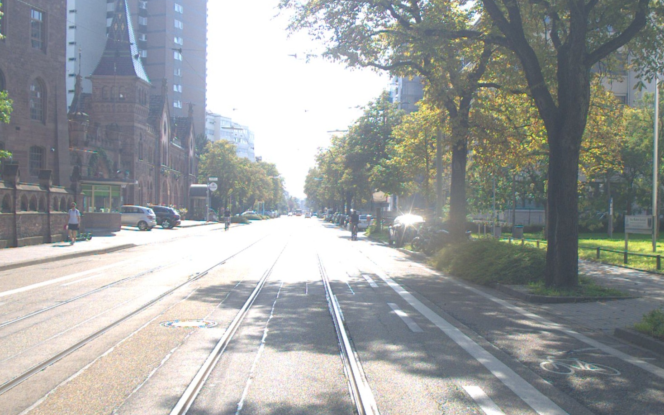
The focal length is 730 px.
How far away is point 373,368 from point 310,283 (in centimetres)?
921

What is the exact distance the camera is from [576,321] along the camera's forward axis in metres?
11.7

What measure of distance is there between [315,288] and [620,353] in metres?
7.72

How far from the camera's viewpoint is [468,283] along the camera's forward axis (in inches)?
708

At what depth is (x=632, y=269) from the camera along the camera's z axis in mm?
20819

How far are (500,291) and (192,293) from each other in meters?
6.84

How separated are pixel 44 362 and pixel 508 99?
73.9 ft

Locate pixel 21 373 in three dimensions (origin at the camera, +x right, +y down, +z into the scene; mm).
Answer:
(-2918, 1488, 6977)

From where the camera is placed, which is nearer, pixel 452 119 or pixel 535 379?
pixel 535 379

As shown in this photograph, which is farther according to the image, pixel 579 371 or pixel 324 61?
pixel 324 61

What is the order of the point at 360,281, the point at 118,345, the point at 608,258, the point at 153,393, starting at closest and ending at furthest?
the point at 153,393 < the point at 118,345 < the point at 360,281 < the point at 608,258

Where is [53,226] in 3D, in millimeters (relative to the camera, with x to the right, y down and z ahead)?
(-11528, 755, 30772)

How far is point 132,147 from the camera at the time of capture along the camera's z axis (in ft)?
206

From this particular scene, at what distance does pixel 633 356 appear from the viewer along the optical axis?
8.47 meters

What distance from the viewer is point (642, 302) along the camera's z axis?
13.5 meters

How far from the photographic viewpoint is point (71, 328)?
9606 mm

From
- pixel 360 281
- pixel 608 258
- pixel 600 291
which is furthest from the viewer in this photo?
pixel 608 258

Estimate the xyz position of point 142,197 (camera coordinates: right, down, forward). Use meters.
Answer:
(-16.65, -0.79, 65.09)

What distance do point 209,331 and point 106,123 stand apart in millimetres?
56758

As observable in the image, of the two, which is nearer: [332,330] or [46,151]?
[332,330]

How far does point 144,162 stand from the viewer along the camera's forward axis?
6557 centimetres

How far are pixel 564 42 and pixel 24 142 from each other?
1328 inches

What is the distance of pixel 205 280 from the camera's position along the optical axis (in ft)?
54.5
